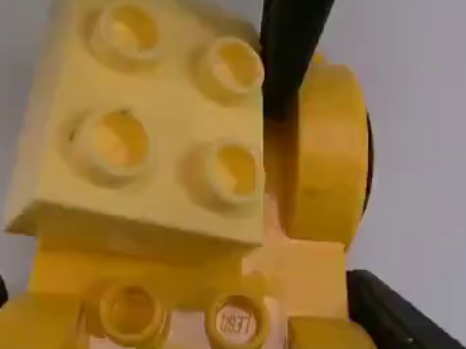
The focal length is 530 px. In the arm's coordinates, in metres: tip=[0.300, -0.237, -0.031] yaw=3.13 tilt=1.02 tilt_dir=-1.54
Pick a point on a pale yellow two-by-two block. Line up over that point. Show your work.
Pale yellow two-by-two block: pixel (169, 102)
Where the gripper would land: (176, 302)
Offset right in the image ~ 0.003 m
Offset up in the image ~ 0.019 m
Image right, in the arm's axes = (cos(yaw), sin(yaw)) = (cos(3.13), sin(3.13)) = (-1.000, 0.012)
Image up, in the arm's axes = (-sin(yaw), cos(yaw)) = (-0.012, -1.000)
Move = offset right * image right + offset up * image up = 0.003 * (-1.000, 0.012) + 0.019 * (-0.012, -1.000) = (-0.003, -0.019) m
Target = tip + move = (0.300, -0.237) + (-0.003, -0.019) = (0.297, -0.256) m
Length of the move = sqrt((-0.003)**2 + (-0.019)**2) = 0.019 m
Lined up already (within 0.02 m)? 0.019 < 0.02, so yes
